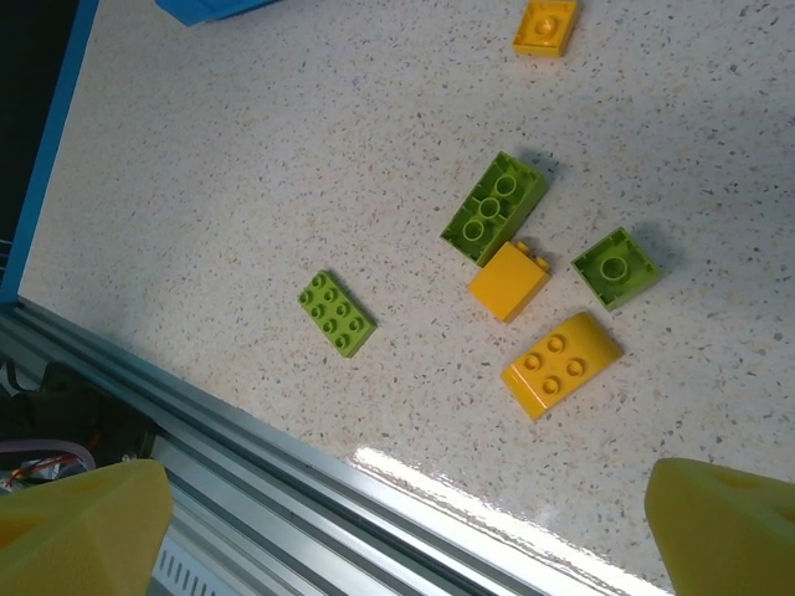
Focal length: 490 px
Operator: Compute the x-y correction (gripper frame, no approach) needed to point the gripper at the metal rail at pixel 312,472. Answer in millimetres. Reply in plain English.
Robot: Aligning the claw with the metal rail at pixel 312,472 in the gripper's own frame takes 67 mm left and 199 mm down.
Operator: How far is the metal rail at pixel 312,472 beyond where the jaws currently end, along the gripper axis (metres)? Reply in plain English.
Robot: For the fingertips to be even with the metal rail at pixel 312,472, the arm must advance 0.198 m.
